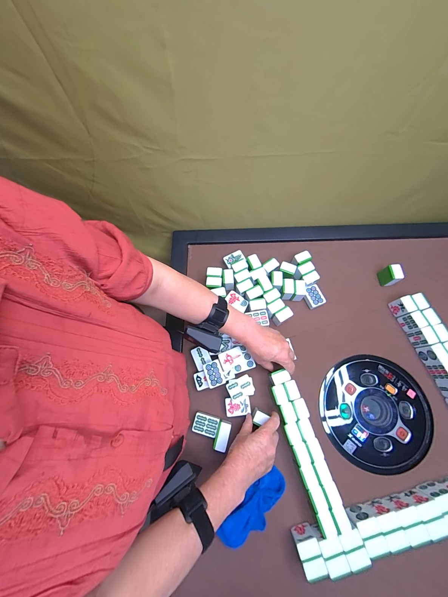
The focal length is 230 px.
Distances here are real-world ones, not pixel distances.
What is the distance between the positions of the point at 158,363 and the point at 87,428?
100 mm

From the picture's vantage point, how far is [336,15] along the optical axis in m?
0.290

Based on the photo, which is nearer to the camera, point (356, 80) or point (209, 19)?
point (209, 19)

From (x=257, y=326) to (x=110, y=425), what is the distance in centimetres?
30.3

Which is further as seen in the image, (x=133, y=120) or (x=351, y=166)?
(x=351, y=166)

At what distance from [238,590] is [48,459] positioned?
51.6 cm

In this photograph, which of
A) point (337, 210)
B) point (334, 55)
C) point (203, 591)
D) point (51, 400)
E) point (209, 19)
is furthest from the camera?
point (337, 210)

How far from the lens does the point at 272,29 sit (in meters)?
0.299

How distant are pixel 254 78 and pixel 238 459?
0.600 meters

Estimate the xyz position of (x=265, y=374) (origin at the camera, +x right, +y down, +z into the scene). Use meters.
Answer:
(0.097, 0.177, 0.547)

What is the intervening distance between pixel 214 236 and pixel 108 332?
47.6cm

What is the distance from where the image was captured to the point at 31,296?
0.189 m

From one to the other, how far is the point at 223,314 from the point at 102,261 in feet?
0.723

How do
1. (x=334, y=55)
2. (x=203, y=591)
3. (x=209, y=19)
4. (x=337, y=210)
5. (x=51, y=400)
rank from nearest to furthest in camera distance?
(x=51, y=400), (x=209, y=19), (x=334, y=55), (x=203, y=591), (x=337, y=210)

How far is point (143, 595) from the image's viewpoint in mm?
260

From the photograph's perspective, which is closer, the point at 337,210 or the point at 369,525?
the point at 369,525

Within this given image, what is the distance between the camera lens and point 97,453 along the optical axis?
22.2cm

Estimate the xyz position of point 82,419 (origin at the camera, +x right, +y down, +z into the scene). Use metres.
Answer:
(-0.132, 0.112, 0.218)

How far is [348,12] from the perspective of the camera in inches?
11.38

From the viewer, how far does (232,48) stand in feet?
1.056

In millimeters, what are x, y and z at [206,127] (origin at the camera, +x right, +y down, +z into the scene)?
(-30, -296, 406)

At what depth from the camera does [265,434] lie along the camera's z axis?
1.375 feet

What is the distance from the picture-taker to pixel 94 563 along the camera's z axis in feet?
0.689
